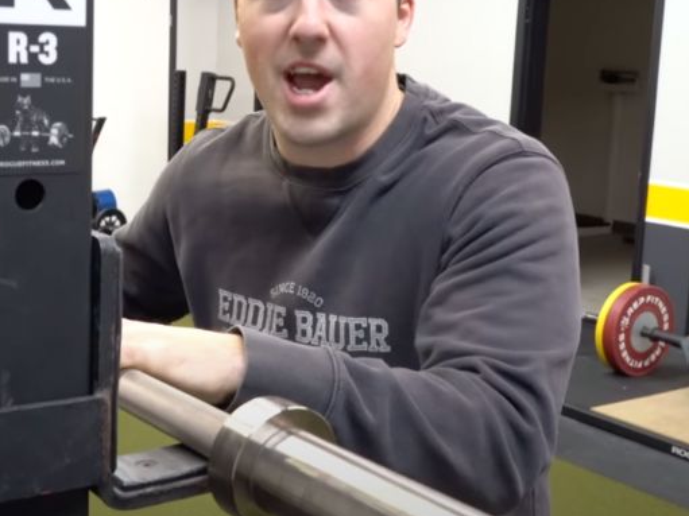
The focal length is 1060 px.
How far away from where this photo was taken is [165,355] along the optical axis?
33.7 inches

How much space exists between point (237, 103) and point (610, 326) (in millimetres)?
4937

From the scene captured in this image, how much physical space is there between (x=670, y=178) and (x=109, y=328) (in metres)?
6.11

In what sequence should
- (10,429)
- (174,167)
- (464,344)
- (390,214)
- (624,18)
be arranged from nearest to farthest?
(10,429)
(464,344)
(390,214)
(174,167)
(624,18)

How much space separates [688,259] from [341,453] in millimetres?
6052

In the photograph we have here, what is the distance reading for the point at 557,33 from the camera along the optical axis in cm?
1019

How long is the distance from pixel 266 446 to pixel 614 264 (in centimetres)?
839

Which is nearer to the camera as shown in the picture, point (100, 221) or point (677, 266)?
point (677, 266)

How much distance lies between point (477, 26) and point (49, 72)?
22.8ft

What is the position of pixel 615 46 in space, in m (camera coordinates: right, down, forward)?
(2.56, -2.01, 10.18)

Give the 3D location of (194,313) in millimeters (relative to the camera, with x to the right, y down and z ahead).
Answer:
(-215, 80, 1510)

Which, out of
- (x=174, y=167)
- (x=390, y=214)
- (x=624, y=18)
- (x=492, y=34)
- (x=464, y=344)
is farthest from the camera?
(x=624, y=18)

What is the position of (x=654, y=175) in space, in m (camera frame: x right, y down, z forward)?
(1.86, -0.50, 6.50)

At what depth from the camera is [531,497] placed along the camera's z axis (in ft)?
4.23

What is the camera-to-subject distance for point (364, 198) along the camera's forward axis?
1293 millimetres

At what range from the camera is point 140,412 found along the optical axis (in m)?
0.78

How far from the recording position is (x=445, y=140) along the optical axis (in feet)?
4.27

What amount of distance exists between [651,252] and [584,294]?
113 centimetres

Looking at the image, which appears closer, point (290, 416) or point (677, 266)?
point (290, 416)

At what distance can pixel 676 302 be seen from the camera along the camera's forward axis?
253 inches

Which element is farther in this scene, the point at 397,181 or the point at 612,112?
the point at 612,112

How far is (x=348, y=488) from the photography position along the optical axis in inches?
23.4

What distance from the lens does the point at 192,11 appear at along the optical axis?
949 centimetres
